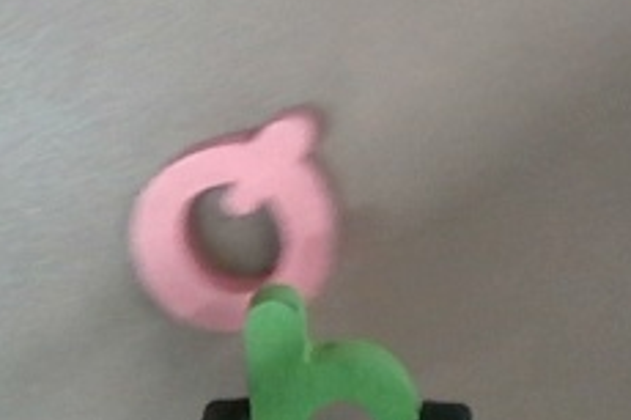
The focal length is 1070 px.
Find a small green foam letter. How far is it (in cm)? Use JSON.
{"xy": [297, 374], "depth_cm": 14.9}
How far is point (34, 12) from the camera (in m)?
0.178
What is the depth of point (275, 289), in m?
0.158
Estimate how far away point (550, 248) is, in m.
0.185
